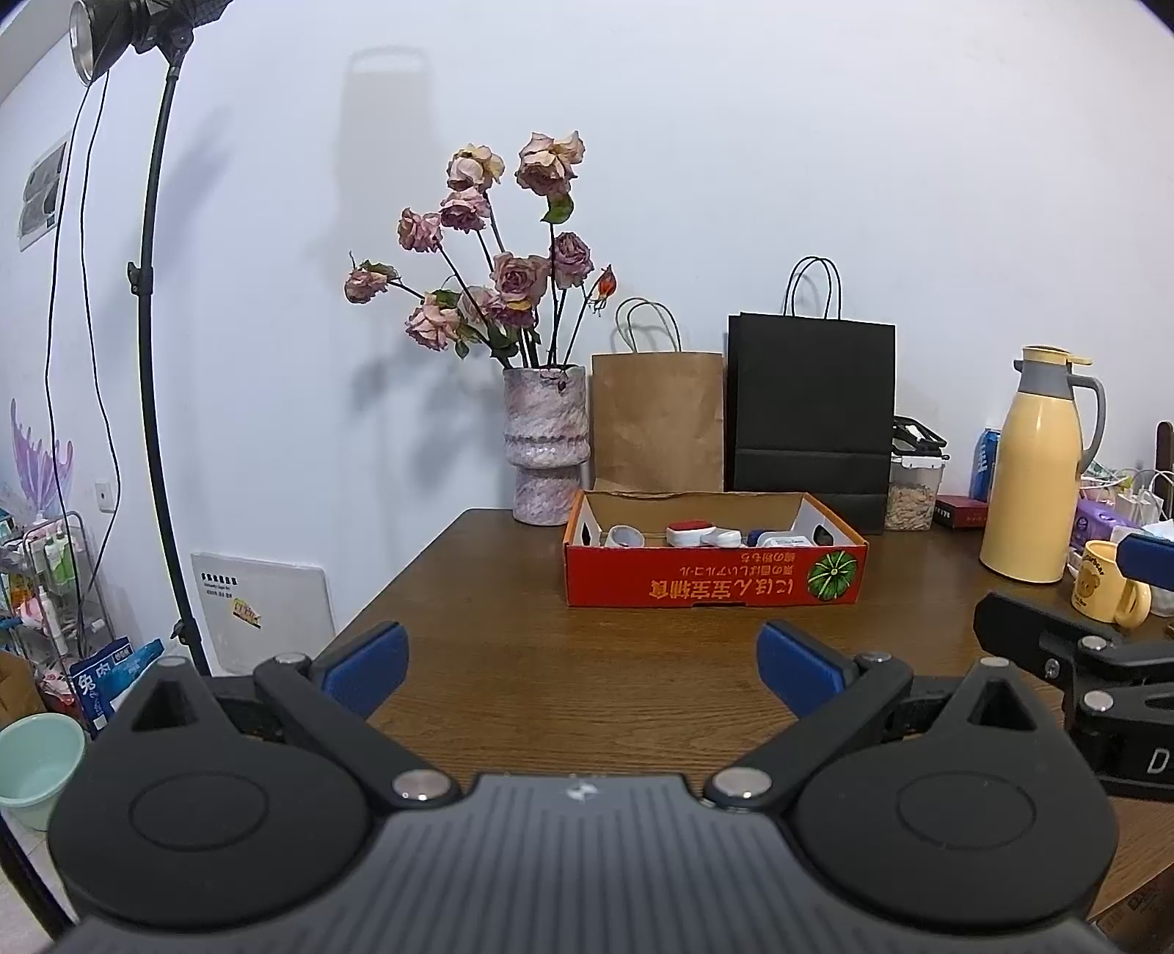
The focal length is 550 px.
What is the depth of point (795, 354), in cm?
75.1
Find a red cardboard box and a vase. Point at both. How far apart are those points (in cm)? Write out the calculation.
Red cardboard box: pixel (662, 574), depth ≈ 55.9 cm
Vase: pixel (548, 445), depth ≈ 80.2 cm
Gap in the image plane ≈ 20.3 cm
Depth gap = 80.2 − 55.9 = 24.3 cm
Distance = √(gap in the image plane² + depth gap²) = √(20.3² + 24.3²) = 31.7 cm
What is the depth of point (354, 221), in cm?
86.9
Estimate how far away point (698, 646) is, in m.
0.497
